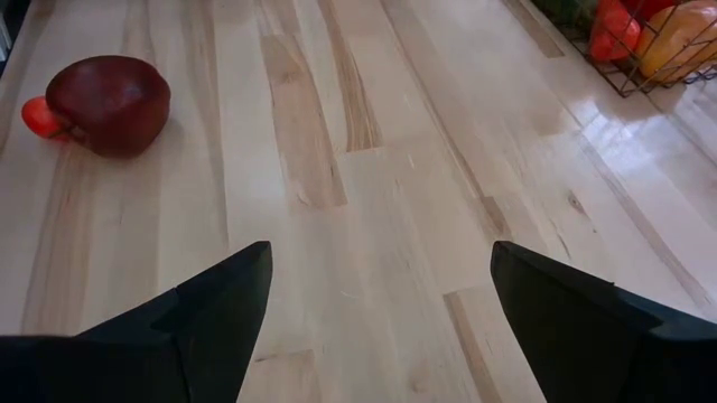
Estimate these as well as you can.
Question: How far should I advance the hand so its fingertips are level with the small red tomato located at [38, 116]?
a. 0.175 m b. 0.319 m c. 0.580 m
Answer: a

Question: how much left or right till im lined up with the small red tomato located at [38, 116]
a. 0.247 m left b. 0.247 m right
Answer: a

